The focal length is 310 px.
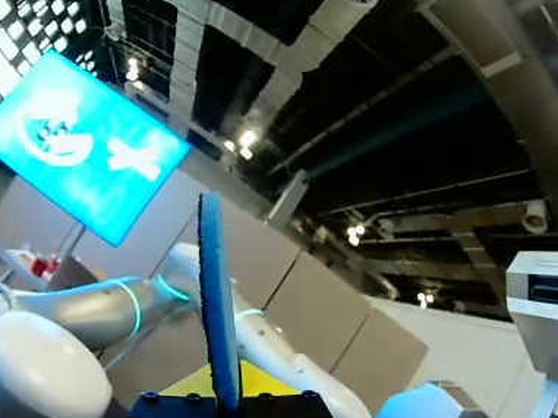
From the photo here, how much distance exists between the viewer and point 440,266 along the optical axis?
6.710 meters

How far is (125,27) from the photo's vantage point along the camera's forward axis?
18.628 feet

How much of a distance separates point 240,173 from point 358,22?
16.876 feet

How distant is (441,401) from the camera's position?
1.399ft

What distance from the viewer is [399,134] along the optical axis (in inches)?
195.05

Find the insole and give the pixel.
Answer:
[214, 264]

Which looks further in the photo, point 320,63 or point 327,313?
point 320,63

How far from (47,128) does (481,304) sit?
857.8 cm

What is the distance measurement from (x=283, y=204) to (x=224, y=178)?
1.815 m

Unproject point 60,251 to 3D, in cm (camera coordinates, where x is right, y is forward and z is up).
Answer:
(-164.8, 191.7, -29.0)

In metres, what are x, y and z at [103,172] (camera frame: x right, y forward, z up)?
(-0.855, 1.347, 0.201)

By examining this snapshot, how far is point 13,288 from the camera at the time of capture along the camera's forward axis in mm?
1632

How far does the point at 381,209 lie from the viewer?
691.5 centimetres

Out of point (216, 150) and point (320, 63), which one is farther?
point (216, 150)

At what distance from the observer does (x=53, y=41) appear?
15.633ft

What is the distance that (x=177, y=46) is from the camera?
5671 mm

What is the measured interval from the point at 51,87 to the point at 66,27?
6.143 metres

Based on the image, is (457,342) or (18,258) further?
(457,342)
